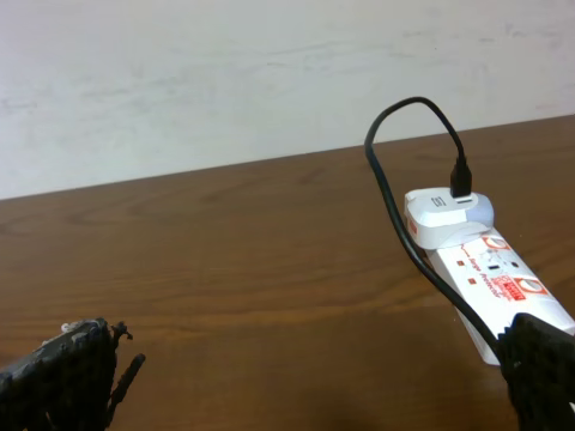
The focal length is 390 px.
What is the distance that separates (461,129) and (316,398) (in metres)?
0.492

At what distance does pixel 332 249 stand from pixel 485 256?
141 millimetres

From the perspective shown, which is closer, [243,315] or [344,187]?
[243,315]

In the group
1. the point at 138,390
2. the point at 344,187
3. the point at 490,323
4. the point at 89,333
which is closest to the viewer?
the point at 89,333

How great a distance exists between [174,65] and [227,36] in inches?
3.29

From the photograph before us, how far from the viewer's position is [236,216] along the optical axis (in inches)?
18.96

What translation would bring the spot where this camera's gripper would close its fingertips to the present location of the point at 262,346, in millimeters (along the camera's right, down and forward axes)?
(-22, 67, 207)

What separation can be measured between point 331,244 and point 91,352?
32.1cm

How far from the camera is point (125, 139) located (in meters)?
0.592

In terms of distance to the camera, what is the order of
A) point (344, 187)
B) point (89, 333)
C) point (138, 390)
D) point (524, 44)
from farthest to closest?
point (524, 44) → point (344, 187) → point (138, 390) → point (89, 333)

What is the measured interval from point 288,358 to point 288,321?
3.6 centimetres

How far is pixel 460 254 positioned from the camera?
0.317 metres

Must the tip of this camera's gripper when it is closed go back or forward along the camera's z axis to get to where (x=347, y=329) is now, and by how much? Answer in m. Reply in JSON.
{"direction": "forward", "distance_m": 0.204}

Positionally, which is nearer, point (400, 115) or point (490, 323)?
point (490, 323)

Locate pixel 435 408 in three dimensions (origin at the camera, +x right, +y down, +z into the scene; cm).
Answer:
(9.1, 11.9, 23.4)

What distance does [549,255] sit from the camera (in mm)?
337

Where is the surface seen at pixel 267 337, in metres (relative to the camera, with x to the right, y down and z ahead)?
(-0.015, 0.096, 0.309)

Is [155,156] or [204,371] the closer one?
[204,371]

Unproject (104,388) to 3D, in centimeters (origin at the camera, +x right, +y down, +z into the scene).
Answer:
(-4.1, 3.9, 8.9)

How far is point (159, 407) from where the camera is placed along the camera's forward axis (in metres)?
0.274

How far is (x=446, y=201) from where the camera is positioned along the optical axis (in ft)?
1.083

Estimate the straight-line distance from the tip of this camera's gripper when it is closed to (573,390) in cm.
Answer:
5.6

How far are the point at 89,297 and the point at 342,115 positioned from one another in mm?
407

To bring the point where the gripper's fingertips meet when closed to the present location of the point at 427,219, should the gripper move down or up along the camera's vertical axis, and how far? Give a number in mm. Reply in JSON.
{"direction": "up", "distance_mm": 31}

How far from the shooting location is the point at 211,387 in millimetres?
279

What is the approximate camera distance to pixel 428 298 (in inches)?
12.20

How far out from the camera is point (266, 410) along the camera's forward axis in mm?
256
